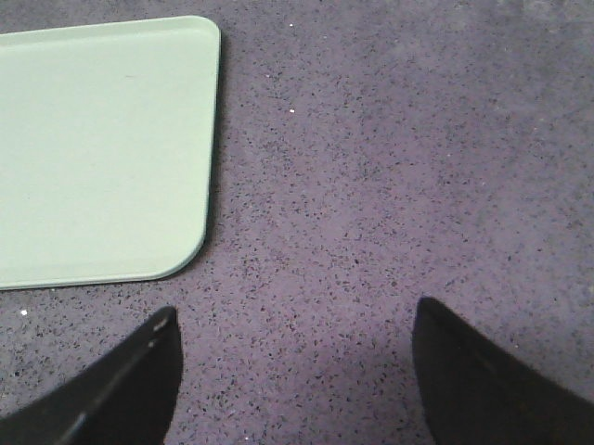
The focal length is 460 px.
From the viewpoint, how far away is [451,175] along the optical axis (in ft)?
1.070

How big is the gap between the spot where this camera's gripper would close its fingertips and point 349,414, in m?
0.156

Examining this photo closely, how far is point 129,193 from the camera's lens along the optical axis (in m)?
0.340

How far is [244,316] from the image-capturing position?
28.4 cm

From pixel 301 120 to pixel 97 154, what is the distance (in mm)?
163

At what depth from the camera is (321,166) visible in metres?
0.341

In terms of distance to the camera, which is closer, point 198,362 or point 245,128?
point 198,362

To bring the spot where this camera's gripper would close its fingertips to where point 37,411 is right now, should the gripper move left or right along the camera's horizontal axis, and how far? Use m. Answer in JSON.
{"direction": "left", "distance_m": 0.042}

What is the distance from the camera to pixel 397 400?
250mm

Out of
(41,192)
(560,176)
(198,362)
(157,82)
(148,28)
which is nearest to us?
(198,362)

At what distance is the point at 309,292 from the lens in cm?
28.8

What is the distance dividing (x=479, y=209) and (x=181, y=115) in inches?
9.52

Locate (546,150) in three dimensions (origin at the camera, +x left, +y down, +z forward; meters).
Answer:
(-0.181, -0.044, 0.331)

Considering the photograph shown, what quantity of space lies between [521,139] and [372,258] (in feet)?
0.485

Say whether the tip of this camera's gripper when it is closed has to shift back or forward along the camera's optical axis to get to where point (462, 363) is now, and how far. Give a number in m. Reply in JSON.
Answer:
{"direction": "back", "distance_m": 0.031}

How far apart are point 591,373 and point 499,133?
0.173m

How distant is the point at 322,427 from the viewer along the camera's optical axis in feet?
0.808

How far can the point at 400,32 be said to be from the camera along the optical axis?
416 mm

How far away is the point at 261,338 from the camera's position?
0.275 meters

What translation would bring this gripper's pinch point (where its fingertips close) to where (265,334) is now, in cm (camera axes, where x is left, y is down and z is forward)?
(2.0, 4.2, 16.0)

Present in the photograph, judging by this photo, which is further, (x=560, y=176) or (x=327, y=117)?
(x=327, y=117)

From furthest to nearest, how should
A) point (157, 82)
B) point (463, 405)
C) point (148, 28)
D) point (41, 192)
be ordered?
point (148, 28) > point (157, 82) > point (41, 192) > point (463, 405)

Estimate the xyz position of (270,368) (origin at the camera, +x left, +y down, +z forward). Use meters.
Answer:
(0.014, 0.091, 0.265)

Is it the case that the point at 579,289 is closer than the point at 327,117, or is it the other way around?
the point at 579,289

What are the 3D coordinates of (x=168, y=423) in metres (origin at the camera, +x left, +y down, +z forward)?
(0.028, 0.047, 0.101)

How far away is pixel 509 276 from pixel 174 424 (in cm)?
21.4

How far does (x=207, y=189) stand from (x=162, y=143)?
7.2 cm
